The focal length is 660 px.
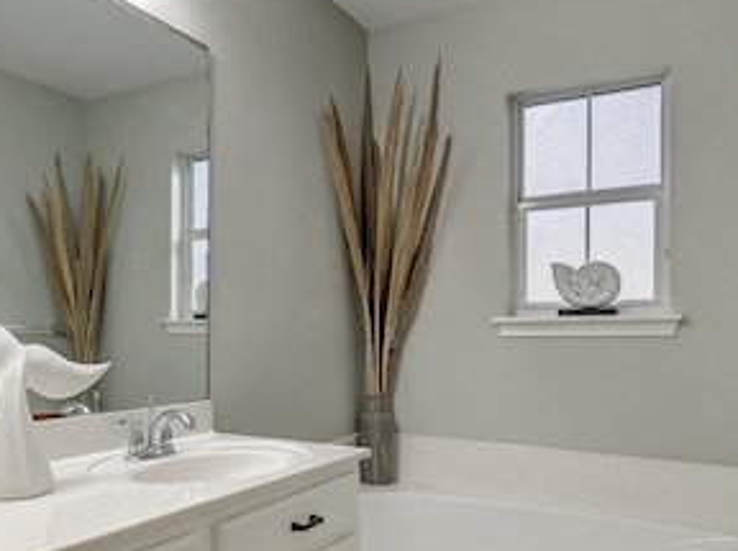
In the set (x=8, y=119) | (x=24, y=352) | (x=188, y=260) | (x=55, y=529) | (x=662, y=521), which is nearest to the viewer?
(x=55, y=529)

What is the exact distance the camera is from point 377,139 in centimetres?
297

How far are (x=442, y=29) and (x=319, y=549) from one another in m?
2.17

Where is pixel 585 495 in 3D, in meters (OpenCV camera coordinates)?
(0.79, 0.83, 2.43)

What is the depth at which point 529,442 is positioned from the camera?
255 centimetres

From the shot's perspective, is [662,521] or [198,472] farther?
[662,521]

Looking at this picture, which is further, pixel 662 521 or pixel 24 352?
pixel 662 521

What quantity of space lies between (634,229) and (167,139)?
1.70 meters

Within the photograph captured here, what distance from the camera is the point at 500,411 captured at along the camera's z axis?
103 inches

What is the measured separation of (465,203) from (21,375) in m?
1.91

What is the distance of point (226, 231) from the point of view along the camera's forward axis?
82.5 inches

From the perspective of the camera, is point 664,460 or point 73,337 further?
point 664,460

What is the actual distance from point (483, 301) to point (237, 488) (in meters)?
1.62

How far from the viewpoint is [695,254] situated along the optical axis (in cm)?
240

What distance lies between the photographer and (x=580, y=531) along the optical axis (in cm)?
229

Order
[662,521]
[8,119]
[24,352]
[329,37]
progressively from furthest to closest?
[329,37]
[662,521]
[8,119]
[24,352]

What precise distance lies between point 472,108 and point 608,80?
50 cm

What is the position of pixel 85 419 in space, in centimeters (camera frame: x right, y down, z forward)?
(-72, 37, 159)

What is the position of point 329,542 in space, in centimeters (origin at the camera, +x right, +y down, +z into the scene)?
(-10, 66, 156)

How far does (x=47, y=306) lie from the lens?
5.04ft

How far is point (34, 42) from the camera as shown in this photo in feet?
5.19

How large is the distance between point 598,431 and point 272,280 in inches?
51.6

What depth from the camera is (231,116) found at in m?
2.16
